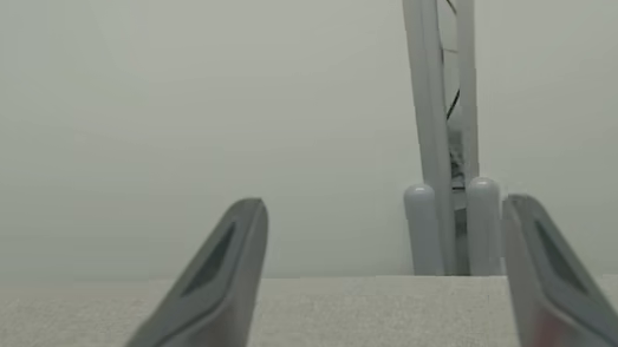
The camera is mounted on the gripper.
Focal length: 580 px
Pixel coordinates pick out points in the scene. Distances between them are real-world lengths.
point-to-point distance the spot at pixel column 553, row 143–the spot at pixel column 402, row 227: 21.1 centimeters
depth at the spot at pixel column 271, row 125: 68.4 centimeters
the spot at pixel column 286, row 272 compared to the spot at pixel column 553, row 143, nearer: The spot at pixel column 553, row 143
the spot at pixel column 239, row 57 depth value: 64.2 centimeters
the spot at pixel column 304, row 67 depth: 63.3 centimeters
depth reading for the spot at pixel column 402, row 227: 73.0 centimeters
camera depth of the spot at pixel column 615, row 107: 59.0 centimeters
